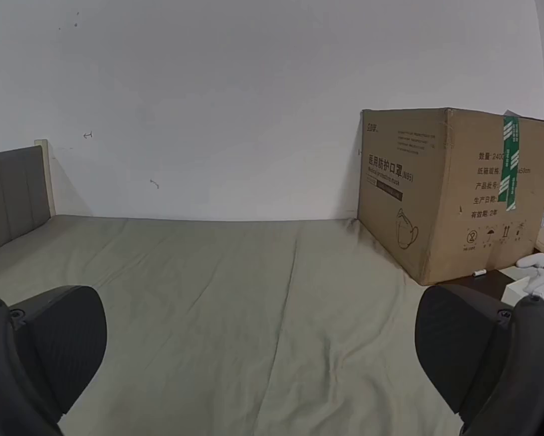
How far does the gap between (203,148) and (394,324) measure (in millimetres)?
966

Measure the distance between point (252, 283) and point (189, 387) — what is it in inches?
14.89

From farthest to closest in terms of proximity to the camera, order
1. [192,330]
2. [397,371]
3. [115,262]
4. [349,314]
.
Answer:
[115,262]
[349,314]
[192,330]
[397,371]

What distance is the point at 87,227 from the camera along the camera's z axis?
1.07 metres

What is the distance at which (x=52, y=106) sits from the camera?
1.02 m

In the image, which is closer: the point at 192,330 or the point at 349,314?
the point at 192,330

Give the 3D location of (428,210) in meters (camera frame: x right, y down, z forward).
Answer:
(0.438, -0.003, 0.726)

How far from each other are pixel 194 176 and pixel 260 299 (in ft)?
2.25

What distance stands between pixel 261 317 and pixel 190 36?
1.09 metres

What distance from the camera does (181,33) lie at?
38.60 inches

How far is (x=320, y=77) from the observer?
1.09 metres

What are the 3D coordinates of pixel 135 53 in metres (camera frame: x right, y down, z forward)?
(-0.598, -0.688, 0.989)

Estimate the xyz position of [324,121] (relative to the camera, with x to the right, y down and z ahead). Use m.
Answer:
(0.231, -0.408, 1.160)

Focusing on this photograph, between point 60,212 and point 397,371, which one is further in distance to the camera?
point 60,212

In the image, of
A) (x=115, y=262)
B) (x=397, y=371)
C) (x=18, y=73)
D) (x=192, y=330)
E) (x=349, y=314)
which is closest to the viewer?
(x=397, y=371)

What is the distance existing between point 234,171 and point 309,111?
0.41m

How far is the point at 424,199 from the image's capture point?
0.75 meters

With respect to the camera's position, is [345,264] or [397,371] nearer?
[397,371]

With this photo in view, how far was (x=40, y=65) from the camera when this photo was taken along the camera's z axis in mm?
940

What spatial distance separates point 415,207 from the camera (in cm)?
79.8

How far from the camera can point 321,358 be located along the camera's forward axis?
52.8 centimetres

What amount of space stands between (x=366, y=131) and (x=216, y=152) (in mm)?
655

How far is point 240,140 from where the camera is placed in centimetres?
116.1
